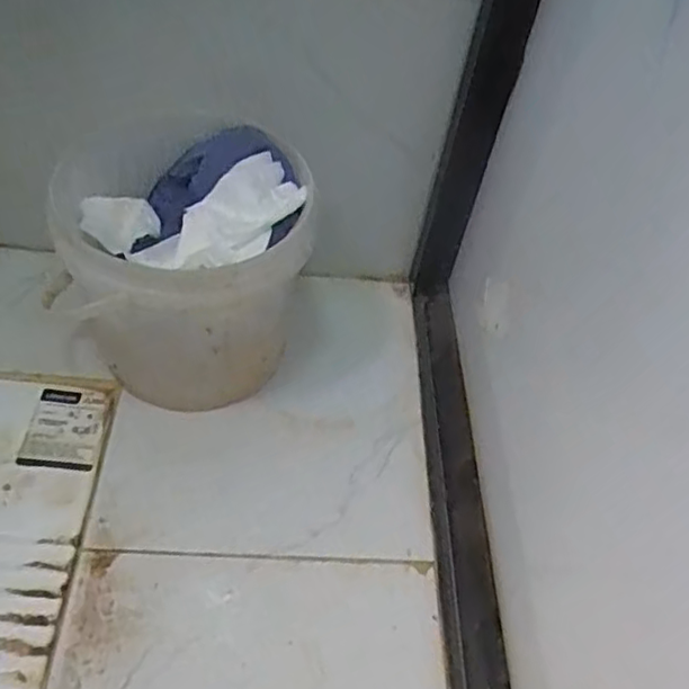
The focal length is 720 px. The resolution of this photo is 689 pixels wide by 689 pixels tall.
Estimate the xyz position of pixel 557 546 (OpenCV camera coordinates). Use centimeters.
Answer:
(20.4, 19.3, 69.1)

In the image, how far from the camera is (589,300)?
0.728 m

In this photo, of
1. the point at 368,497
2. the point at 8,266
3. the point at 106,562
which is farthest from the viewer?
the point at 8,266

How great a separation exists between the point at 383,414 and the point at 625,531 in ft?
0.882

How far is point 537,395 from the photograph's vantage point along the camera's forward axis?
73.0cm

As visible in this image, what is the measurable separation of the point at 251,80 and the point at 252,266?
319 millimetres

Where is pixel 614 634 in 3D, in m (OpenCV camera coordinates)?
(0.243, 0.261, 0.653)

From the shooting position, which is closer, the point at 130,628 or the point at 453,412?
the point at 130,628

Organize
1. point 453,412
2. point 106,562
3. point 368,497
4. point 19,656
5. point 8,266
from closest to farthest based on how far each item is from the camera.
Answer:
point 19,656 → point 106,562 → point 368,497 → point 453,412 → point 8,266

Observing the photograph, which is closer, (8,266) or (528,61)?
(528,61)

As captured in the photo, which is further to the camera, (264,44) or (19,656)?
(264,44)

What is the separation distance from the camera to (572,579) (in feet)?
2.229

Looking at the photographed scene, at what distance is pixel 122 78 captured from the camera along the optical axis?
0.624m

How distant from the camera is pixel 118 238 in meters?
0.756

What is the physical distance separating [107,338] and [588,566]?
1.671 feet

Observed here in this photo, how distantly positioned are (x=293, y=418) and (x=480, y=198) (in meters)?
0.325

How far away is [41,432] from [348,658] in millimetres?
385

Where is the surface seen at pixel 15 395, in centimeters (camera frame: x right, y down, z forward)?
(-35.2, 5.5, 77.4)

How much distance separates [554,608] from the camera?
67.2 centimetres

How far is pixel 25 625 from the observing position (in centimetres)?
60.3

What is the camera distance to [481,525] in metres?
0.709

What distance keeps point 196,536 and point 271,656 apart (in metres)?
0.135

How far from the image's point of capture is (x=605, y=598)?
667 millimetres
